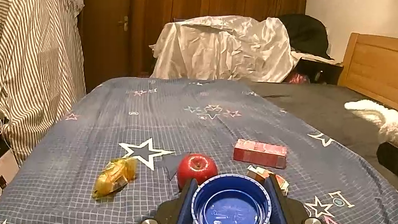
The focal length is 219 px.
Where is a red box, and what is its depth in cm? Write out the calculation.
Pixel: (260, 152)
Edge pixels: (233, 149), (286, 158)
Apparent span = √((286 - 233)² + (158 - 149)²) = 54 px
Physical span ≈ 12.5 cm
Depth = focal length × physical span / apparent span = 219 × 12.5 / 54 = 50.7 cm
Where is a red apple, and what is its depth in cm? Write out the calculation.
Pixel: (197, 166)
Edge pixels: (176, 175), (214, 162)
Apparent span = √((214 - 176)² + (175 - 162)²) = 40 px
Physical span ≈ 7.4 cm
Depth = focal length × physical span / apparent span = 219 × 7.4 / 40 = 40.5 cm
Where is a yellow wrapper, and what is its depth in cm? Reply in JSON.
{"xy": [115, 177], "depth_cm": 34.2}
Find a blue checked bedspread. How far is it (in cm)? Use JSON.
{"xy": [88, 145], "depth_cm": 47.4}
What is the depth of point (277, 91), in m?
1.262
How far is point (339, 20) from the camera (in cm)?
170.8
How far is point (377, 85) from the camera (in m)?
1.359
